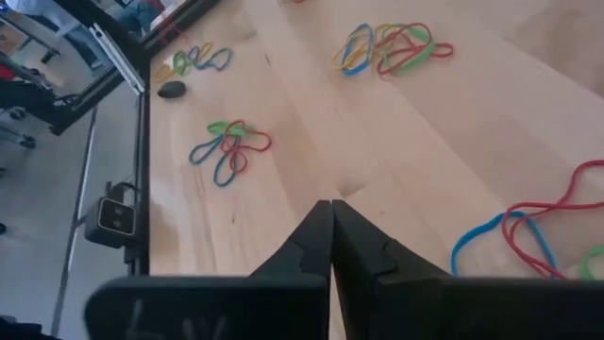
<question>Estimate the camera's range to the surface at (82, 223). Use mm.</question>
<answer>2134 mm.</answer>
<question>Which is nearest the camera out of the surface at (436, 186) and the surface at (307, 66)?</question>
<answer>The surface at (436, 186).</answer>
<question>What's the camera depth reading for the surface at (461, 156) (mm)?</question>
<answer>231 mm.</answer>
<question>Along the viewing direction, how far away is the surface at (298, 131) (mm)?</question>
<answer>329 mm.</answer>
<question>Of the surface at (20, 219) and the surface at (51, 65), which has the smaller depth?</question>
<answer>The surface at (20, 219).</answer>
